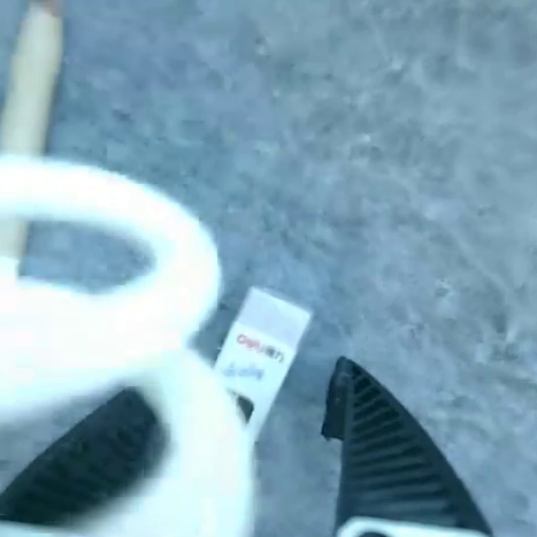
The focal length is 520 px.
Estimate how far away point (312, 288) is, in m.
0.131
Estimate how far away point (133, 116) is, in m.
0.138
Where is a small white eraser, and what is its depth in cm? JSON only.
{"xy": [257, 355], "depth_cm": 11.9}
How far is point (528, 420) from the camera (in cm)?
12.4
